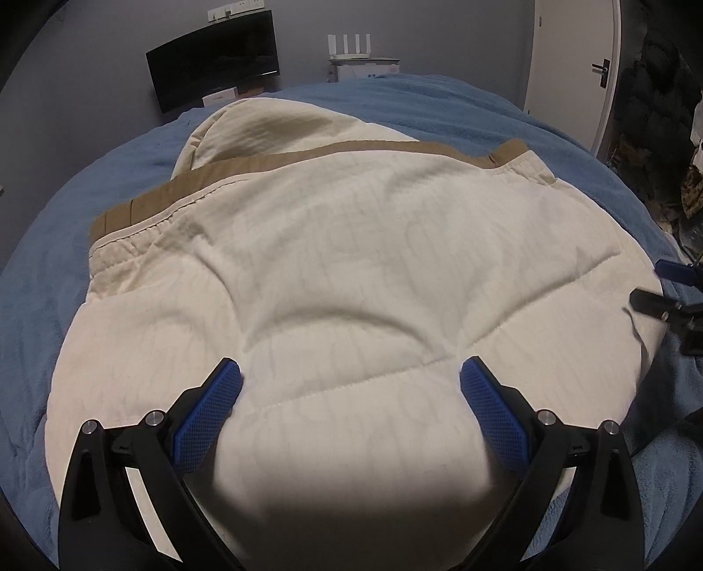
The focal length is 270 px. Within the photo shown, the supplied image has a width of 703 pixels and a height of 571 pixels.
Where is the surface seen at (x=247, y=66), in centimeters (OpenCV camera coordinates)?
(-50.9, -109.2, 91.9)

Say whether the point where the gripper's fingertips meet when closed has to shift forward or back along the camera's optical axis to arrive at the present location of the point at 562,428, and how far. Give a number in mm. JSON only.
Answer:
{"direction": "back", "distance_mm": 80}

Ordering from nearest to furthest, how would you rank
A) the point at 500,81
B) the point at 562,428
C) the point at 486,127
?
the point at 562,428 < the point at 486,127 < the point at 500,81

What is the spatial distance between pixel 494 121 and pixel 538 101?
7.146ft

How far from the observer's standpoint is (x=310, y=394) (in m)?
0.10

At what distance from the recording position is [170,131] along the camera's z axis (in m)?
0.46

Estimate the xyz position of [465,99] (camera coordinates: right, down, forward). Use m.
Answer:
(0.234, -0.389, 0.421)

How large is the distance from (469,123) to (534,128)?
0.14 meters

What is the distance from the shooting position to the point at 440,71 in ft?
4.02

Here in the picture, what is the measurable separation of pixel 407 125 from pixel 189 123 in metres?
0.50

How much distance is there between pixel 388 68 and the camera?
1.06 meters

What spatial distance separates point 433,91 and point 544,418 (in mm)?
631

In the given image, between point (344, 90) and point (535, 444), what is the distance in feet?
2.31

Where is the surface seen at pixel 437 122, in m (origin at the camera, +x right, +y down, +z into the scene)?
(0.139, -0.268, 0.363)

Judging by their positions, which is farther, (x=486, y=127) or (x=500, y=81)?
(x=500, y=81)

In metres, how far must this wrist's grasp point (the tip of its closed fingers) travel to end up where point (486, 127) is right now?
0.43

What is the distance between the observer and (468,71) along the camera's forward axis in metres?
1.25

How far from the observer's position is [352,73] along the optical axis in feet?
3.45

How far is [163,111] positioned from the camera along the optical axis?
920 mm

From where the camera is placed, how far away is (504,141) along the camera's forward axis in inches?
12.45

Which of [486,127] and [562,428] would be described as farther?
[486,127]

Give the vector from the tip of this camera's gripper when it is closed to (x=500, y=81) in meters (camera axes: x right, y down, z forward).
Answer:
(1.105, -1.569, 1.201)

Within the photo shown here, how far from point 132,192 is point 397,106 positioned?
18.96 inches

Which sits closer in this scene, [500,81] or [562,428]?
[562,428]

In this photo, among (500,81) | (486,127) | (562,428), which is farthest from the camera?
(500,81)

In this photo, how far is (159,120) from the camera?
38.76 inches
